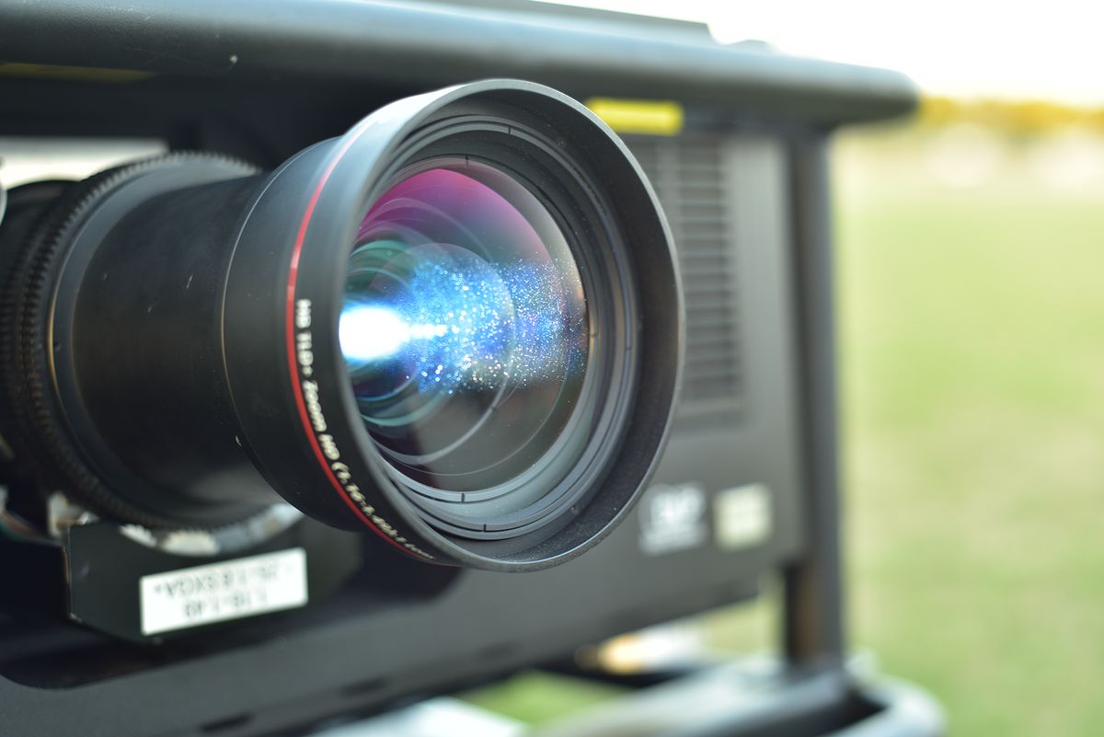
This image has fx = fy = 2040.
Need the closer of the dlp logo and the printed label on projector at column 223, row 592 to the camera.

printed label on projector

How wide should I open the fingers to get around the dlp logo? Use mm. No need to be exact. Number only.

38

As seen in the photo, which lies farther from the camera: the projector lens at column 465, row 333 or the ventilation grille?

ventilation grille

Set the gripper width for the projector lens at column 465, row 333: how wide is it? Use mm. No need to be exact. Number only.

119

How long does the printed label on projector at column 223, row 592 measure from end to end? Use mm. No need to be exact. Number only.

61

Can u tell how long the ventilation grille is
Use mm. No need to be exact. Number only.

124

